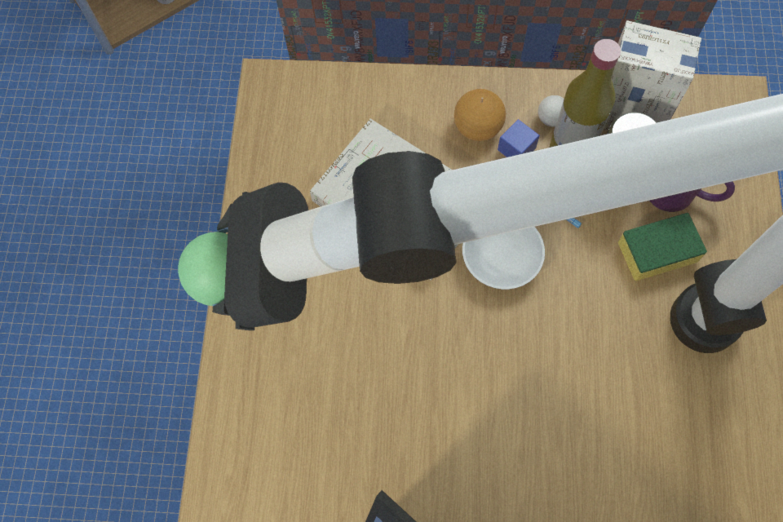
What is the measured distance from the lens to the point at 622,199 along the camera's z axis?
1.865 ft

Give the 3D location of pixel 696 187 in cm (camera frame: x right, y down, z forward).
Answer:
(20.7, -5.0, 57.2)

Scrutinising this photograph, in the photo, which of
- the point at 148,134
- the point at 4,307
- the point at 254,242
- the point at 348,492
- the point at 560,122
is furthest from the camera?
the point at 148,134

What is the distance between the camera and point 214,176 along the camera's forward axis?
200.6 centimetres

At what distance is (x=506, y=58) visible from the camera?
5.416ft

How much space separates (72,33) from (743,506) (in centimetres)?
190.7

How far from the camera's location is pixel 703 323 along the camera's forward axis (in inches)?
40.31

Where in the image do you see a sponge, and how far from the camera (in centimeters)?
(661, 246), 107.4 centimeters

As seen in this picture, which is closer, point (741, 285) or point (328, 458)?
point (741, 285)

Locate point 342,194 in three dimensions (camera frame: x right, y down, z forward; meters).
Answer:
(-0.064, -0.088, 1.116)

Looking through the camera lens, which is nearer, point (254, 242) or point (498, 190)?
point (498, 190)

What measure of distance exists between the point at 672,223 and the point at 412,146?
354mm

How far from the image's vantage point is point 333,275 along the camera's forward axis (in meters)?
1.108

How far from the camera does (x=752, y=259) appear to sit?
2.836ft

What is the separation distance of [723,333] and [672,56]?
34.1 centimetres

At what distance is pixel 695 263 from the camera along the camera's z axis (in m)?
1.101

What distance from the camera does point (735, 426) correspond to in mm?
1027

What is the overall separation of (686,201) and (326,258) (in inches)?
25.80

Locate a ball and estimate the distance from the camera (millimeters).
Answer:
[550,109], 1146 millimeters
